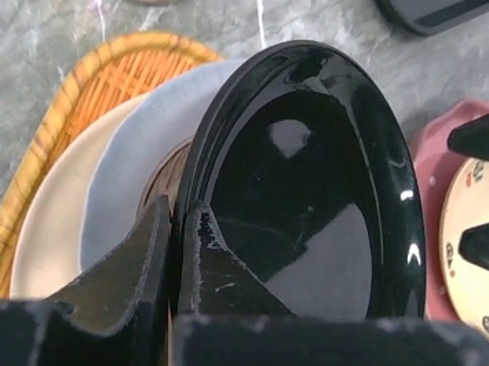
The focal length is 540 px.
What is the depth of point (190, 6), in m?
0.320
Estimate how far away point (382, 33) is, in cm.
39.9
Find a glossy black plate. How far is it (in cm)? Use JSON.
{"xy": [300, 165], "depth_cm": 19.5}
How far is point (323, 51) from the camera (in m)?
0.189
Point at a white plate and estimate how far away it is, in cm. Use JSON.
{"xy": [167, 120], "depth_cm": 23.6}
